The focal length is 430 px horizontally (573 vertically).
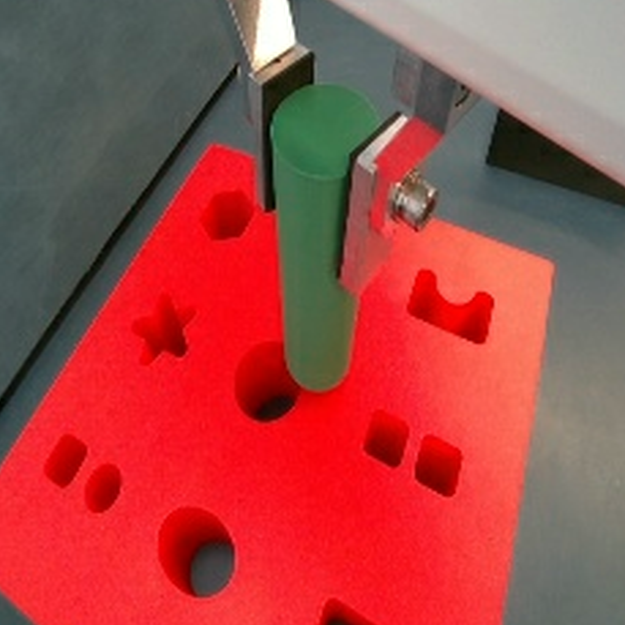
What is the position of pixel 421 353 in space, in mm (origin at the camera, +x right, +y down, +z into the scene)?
(55, 16, 219)

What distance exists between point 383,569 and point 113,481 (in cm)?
13.5

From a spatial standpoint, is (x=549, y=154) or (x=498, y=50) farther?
(x=549, y=154)

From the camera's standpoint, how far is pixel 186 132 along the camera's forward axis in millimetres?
392

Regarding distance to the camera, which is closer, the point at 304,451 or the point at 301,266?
the point at 301,266

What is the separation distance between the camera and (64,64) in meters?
0.31

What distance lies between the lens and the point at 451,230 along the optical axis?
252 millimetres

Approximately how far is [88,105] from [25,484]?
0.23 m

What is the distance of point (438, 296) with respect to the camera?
0.24 metres

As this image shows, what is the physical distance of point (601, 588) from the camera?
214 mm

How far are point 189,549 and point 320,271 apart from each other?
143 mm

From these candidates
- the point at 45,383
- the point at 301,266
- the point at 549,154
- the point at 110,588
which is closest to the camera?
the point at 301,266

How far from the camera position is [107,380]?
222 mm

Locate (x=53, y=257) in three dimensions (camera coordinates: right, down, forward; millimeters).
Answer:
(-189, -30, 300)

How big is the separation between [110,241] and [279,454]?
0.22 meters

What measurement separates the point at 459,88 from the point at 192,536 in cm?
19.4

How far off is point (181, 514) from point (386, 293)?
0.439 ft

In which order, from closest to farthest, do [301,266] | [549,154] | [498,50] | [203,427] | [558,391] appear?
[498,50] → [301,266] → [203,427] → [558,391] → [549,154]

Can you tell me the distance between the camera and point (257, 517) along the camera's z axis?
0.19 metres

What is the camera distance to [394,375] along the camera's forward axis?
21.4cm

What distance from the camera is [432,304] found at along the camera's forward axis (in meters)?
0.24

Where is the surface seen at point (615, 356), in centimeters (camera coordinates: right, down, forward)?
(18.4, 2.0, 26.7)

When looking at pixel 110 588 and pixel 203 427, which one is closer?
pixel 110 588
